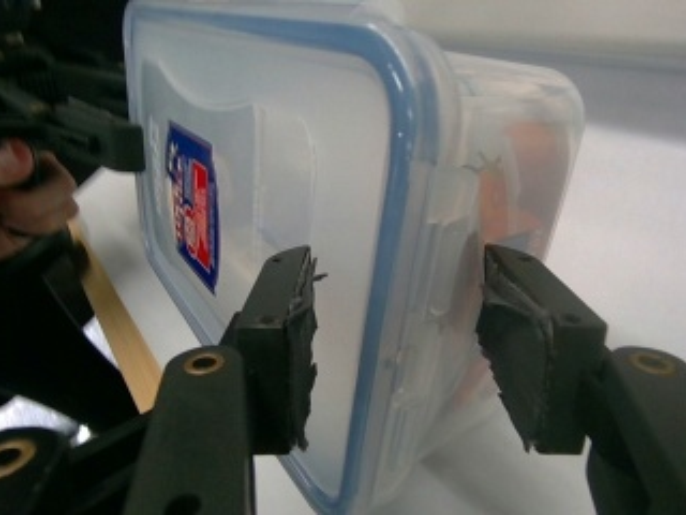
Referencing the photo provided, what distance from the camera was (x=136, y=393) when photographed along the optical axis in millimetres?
275

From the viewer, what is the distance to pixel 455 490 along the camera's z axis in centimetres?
16.3

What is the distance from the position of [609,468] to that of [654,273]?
13.3cm

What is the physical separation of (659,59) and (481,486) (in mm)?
201

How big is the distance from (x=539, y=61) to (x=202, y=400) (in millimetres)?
262

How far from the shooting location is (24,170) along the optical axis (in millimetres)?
250

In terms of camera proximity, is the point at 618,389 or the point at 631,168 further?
the point at 631,168

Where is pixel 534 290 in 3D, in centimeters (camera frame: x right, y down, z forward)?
(3.3, 0.6, 7.8)

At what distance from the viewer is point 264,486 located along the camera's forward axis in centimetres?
20.0

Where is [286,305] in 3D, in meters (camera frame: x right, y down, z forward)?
(-0.009, 0.008, 0.076)

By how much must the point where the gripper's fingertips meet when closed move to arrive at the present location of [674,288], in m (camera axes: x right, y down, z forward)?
(0.107, 0.005, 0.050)

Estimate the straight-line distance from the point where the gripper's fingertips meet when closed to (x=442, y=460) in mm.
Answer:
93

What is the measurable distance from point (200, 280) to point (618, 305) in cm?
18.1

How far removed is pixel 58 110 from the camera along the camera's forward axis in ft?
0.702

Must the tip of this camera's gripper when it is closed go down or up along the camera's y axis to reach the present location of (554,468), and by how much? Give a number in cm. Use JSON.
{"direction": "down", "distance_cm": 6.3}

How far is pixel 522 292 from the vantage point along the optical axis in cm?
8.0

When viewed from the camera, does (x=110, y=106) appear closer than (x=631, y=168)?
No

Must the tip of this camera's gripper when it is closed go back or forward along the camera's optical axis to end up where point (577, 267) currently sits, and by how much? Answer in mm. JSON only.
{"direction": "forward", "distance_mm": 73}

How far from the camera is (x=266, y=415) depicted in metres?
0.072

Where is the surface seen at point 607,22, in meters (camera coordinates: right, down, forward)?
(0.135, -0.119, 0.231)

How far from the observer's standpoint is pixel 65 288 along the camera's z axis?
0.410 meters

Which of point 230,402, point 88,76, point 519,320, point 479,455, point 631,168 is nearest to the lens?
point 230,402

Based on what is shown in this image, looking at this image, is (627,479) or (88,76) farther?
(88,76)

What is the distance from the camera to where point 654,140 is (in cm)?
19.8

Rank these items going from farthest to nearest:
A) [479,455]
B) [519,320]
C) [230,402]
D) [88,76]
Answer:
[88,76] → [479,455] → [519,320] → [230,402]

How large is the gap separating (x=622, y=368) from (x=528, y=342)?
0.015m

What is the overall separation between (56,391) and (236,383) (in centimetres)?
47.2
